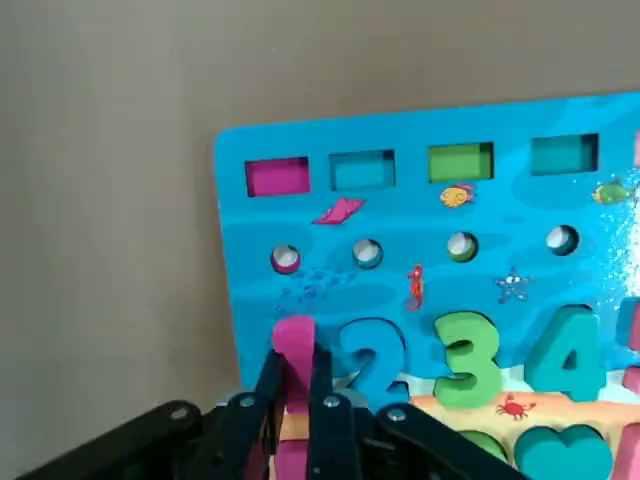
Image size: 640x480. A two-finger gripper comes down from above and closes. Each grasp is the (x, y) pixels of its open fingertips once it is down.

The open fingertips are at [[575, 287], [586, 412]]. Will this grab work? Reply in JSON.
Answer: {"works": true}

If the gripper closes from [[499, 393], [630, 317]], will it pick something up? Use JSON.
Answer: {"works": false, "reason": "blocked"}

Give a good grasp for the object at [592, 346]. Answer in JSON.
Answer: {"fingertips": [[557, 411], [600, 289]]}

